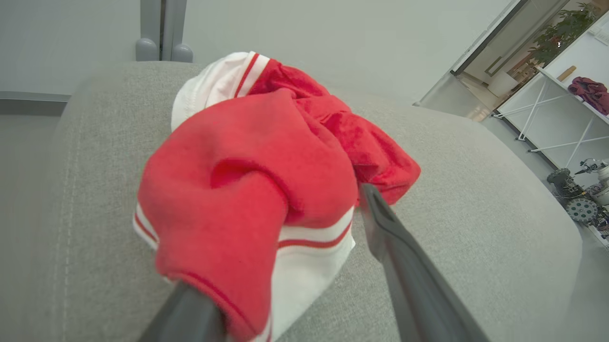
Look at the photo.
the point at (x=325, y=28) depth: 60.6 centimetres
distance camera to the point at (x=522, y=114): 302.2 centimetres
the point at (x=514, y=38) vs the point at (x=129, y=85) nearer: the point at (x=129, y=85)
d_depth(the point at (x=261, y=43), the point at (x=97, y=298)): 44.5 centimetres
